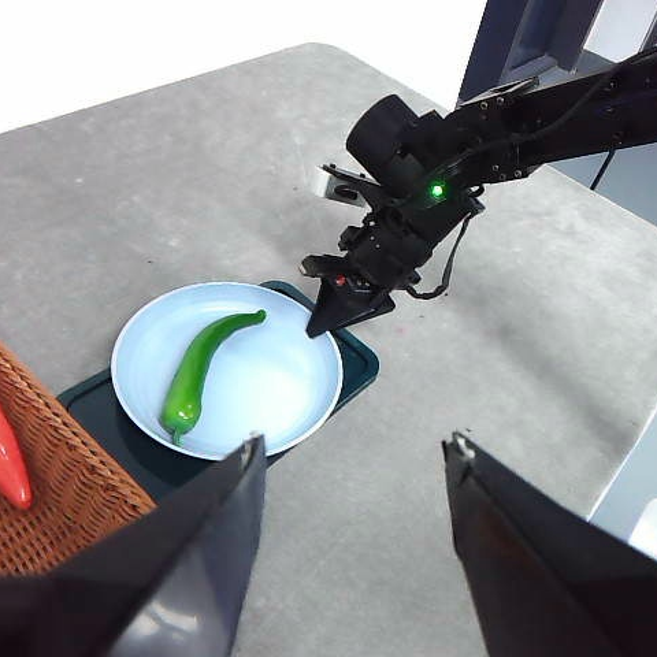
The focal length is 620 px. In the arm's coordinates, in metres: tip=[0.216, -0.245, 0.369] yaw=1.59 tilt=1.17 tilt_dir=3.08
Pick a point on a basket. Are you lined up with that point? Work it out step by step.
Basket: at (21, 520)
Going straight down, the gripper lands: below the image
Gap right in the image ≈ -0.189 m
Gap up in the image ≈ 0.156 m
Image right, in the arm's axes = (cos(yaw), sin(yaw)) = (cos(1.59), sin(1.59)) = (-0.019, 1.000)
Image up, in the arm's axes = (-sin(yaw), cos(yaw)) = (-1.000, -0.019)
Move = gap right × image right + gap up × image up = -0.189 × (-0.019, 1.000) + 0.156 × (-1.000, -0.019) = (-0.152, -0.192) m
Goal = tip + move = (0.216, -0.245) + (-0.152, -0.192) = (0.064, -0.437) m
Distance to move = √((-0.152)² + (-0.192)²) = 0.245 m
Lined up (within 0.02 m)? 0.245 ≥ 0.02, so no
